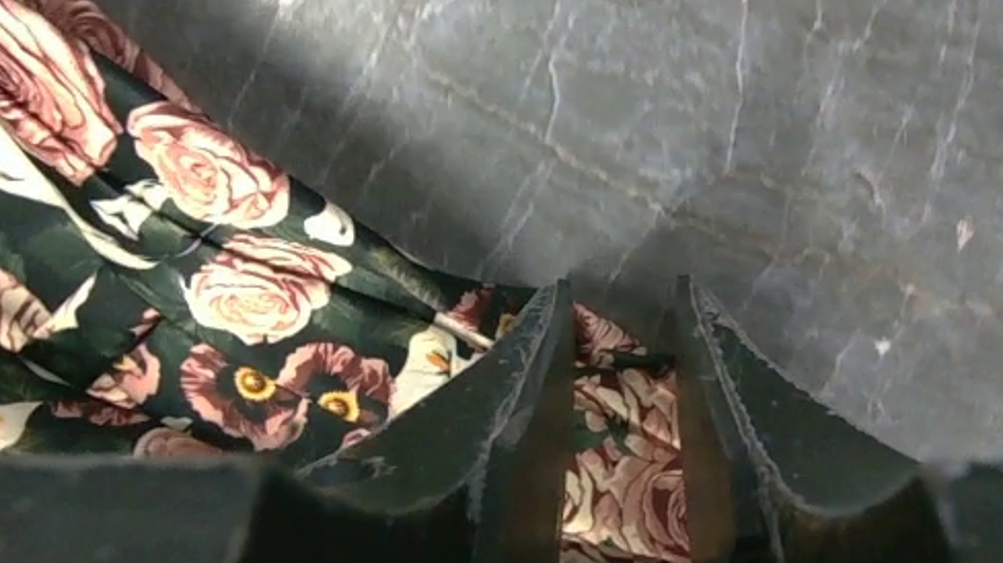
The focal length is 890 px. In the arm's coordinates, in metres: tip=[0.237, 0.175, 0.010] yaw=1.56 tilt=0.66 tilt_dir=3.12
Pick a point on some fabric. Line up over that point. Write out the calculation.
Fabric: pixel (64, 282)
Where the gripper would land: (623, 293)
Offset right in the image: about -0.089 m
Offset up in the image: about 0.006 m
Image right, in the arm's axes = (cos(yaw), sin(yaw)) = (cos(1.56), sin(1.56)) = (0.011, 1.000)
Image up, in the arm's axes = (-sin(yaw), cos(yaw)) = (-1.000, 0.011)
Move = offset right * image right + offset up * image up = -0.089 * (0.011, 1.000) + 0.006 * (-1.000, 0.011) = (-0.007, -0.089) m
Goal = tip + move = (0.237, 0.175) + (-0.007, -0.089) = (0.230, 0.086) m
Length of the move = sqrt((-0.007)^2 + (-0.089)^2) = 0.089 m
Already lined up (within 0.02 m)? 0.089 >= 0.02, so no
